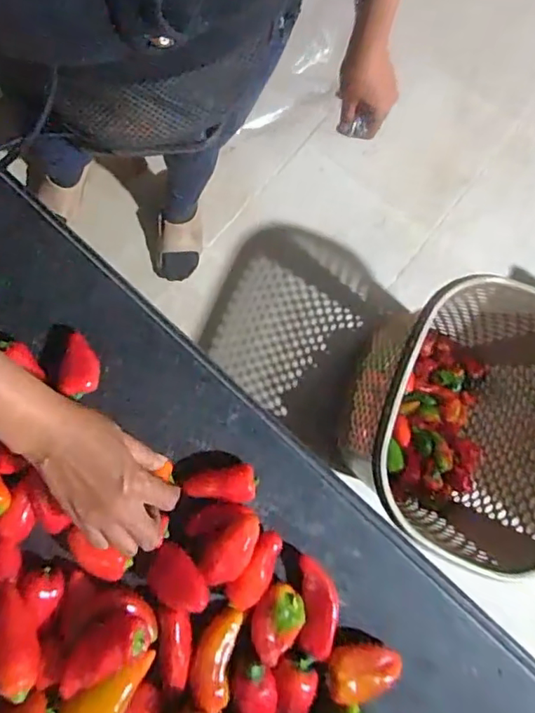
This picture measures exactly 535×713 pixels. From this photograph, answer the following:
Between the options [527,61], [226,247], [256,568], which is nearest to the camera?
[256,568]

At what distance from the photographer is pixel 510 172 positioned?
1.372 m

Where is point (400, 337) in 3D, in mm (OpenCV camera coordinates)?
(299, -64, 1275)

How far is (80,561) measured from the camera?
1.621ft

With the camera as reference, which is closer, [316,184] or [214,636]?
[214,636]

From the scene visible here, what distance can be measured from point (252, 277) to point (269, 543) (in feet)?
2.785

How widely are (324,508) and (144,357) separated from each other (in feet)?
0.751

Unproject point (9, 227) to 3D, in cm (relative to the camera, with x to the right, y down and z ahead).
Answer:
(-27.7, -13.9, 50.3)

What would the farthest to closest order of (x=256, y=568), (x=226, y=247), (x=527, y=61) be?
(x=527, y=61) → (x=226, y=247) → (x=256, y=568)

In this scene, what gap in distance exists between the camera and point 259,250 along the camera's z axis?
1282 millimetres

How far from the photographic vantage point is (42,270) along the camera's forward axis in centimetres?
51.7

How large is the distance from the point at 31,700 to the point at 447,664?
369 mm

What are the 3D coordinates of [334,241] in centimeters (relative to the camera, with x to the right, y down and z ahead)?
(16.4, -30.4, 130.9)

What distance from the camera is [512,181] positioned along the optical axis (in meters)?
1.374

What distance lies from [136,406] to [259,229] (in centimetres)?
84.9

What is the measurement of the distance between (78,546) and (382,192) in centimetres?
113.6

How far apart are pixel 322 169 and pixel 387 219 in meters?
0.209

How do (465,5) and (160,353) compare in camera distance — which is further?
(465,5)

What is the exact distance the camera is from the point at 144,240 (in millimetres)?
1244

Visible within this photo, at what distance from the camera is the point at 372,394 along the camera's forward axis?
1253 mm

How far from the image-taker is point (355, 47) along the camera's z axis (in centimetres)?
52.6

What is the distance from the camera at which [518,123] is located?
1.367 m

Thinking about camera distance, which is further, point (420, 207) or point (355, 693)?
point (420, 207)
